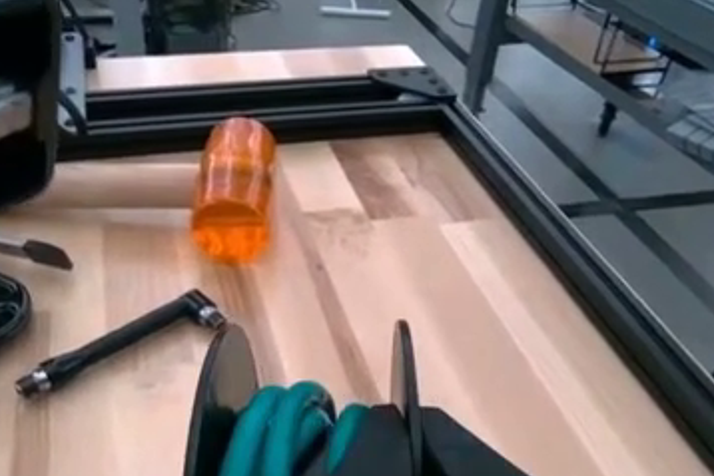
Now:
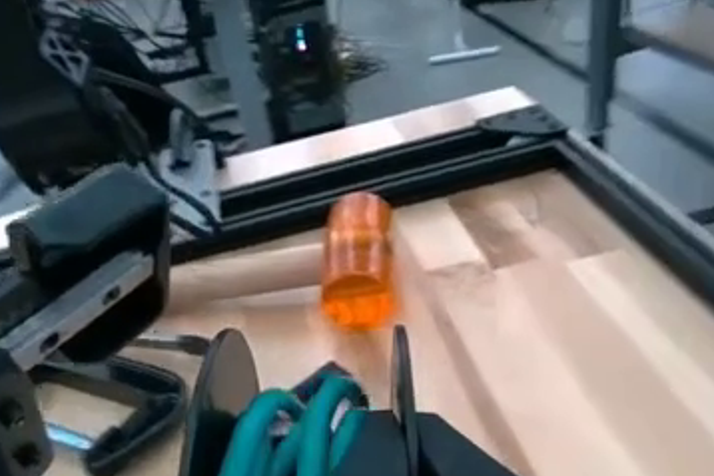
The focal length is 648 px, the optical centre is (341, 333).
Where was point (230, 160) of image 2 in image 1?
[102, 62]
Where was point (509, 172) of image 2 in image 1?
[394, 127]
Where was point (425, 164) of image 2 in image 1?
[312, 104]
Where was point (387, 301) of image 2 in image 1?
[262, 236]
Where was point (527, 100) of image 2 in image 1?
[419, 61]
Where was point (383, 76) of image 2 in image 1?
[272, 16]
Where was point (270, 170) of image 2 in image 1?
[146, 80]
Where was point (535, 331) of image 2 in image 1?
[405, 286]
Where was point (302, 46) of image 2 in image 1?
out of view
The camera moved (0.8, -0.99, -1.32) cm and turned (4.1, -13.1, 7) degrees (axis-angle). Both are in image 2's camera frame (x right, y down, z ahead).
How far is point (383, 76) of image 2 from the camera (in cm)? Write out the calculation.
Same point in image 1: (272, 16)
Lens distortion: small
Corrected for the turn = (272, 16) rotated by (-4.1, 13.1, -7) degrees = (386, 74)
Disparity in x = 386 - 383 = 3 px, too small to triangulate
Depth by eye ≈ 312.3 cm
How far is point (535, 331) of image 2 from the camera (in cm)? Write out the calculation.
Same point in image 1: (405, 286)
Lens distortion: small
Corrected for the turn = (405, 286) rotated by (-4.1, 13.1, -7) degrees = (556, 314)
Disparity in x = 556 - 535 = 21 px
Pixels from centre = 556 - 341 = 215 px
Depth = (focal length × move right - pixels from centre × move ahead) / disparity = (648 × 0.8 - 215 × (-1.32)) / 21 = (518.4 - (-283.8)) / 21 = 802.2 / 21 = 38.2 cm
